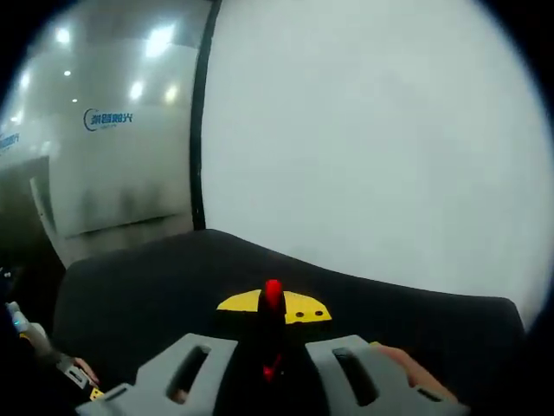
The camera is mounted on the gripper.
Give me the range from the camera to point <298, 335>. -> Its depth is about 66 mm.
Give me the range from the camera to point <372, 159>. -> Its depth is about 349 mm.
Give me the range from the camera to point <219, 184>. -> Its depth is about 732 mm.
